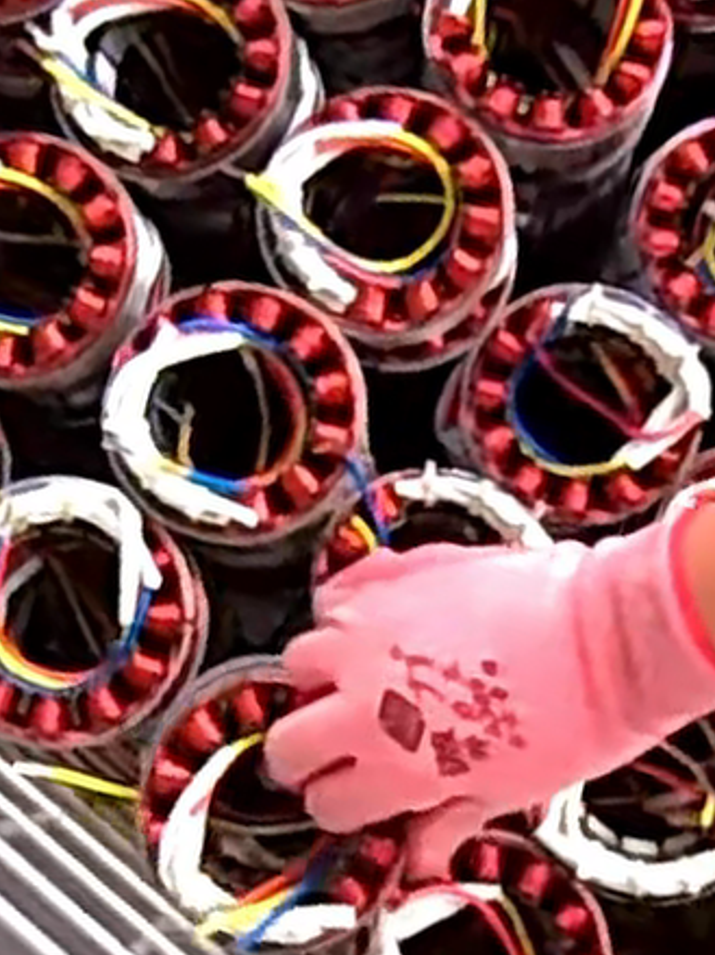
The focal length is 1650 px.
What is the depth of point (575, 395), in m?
0.590
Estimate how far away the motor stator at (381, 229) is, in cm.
58.6
